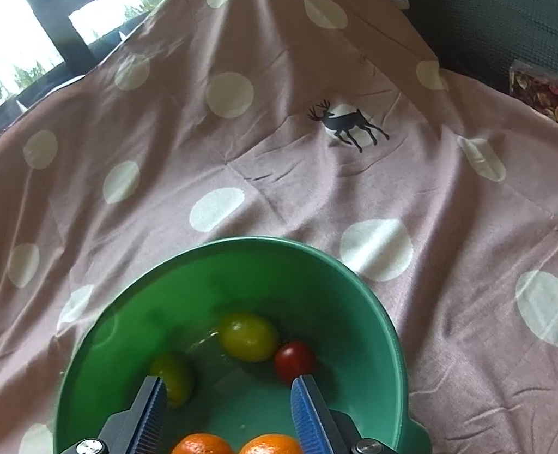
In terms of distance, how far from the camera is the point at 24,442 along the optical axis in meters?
0.214

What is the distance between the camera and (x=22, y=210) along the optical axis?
1.363ft

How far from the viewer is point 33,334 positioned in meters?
0.314

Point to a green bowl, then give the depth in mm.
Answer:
(103, 359), 194 mm

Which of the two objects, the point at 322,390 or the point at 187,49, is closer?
the point at 322,390

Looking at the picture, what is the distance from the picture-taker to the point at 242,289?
0.233 m

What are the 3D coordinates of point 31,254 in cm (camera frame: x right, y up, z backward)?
(-36.1, -2.3, -39.9)

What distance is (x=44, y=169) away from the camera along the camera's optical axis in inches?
17.14

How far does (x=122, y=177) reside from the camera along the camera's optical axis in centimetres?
43.7

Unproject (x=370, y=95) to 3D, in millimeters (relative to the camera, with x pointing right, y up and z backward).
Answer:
(123, 176, -409)

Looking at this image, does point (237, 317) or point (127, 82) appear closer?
point (237, 317)

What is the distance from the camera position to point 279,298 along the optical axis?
225 millimetres

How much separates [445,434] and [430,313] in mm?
86

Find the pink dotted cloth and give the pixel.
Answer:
[478, 207]

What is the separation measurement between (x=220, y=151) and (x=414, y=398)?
14.30 inches

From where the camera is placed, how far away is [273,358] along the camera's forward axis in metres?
0.219

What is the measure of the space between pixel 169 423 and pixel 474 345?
8.76 inches

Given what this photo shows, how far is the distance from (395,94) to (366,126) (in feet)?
0.224

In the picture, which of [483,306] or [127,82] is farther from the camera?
[127,82]
